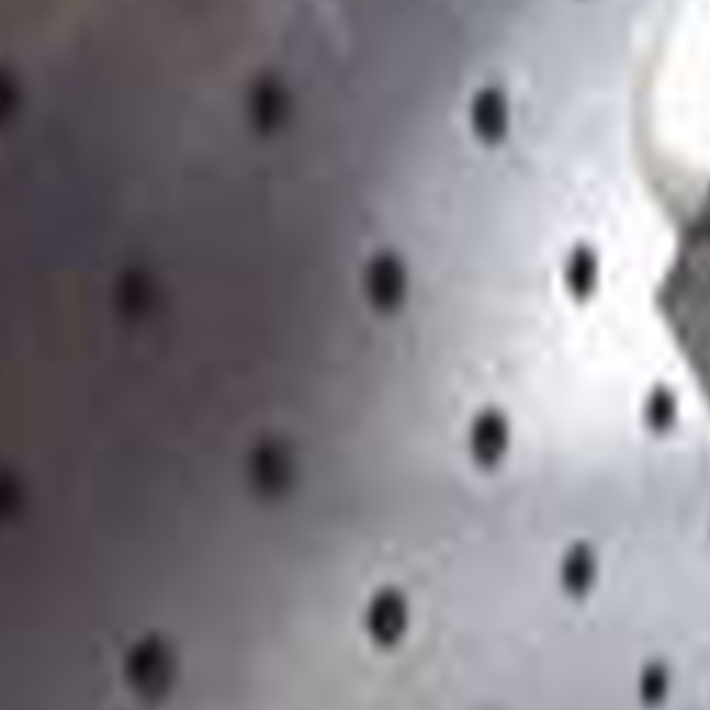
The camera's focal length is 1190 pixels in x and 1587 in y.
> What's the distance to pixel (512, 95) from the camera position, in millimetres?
165 millimetres
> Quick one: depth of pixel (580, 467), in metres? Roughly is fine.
0.18 metres
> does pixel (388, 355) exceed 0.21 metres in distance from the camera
no
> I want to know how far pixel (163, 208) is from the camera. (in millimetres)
140 millimetres
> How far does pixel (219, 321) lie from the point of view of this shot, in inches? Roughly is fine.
6 inches
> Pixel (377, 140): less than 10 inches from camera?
yes
